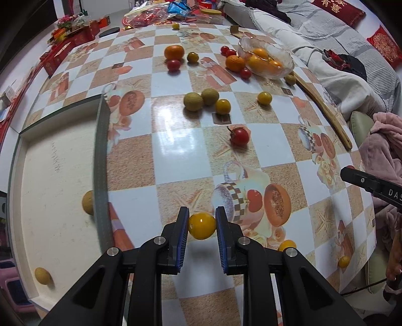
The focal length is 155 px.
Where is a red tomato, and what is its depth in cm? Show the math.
Pixel: (240, 136)
Endpoints: (238, 125), (241, 147)
Size in pixels = √((241 - 238)² + (147 - 125)²) = 22 px
True size ≈ 2.6 cm
Distance = focal length · true size / size in pixels = 155 · 2.6 / 22 = 18.3 cm
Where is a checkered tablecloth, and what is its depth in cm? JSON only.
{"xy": [176, 140], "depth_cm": 18.5}
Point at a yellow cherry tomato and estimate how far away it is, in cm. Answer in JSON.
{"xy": [202, 225], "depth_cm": 10.8}
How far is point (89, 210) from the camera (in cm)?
12.4
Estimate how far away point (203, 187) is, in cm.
17.1
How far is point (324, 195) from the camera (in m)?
0.19
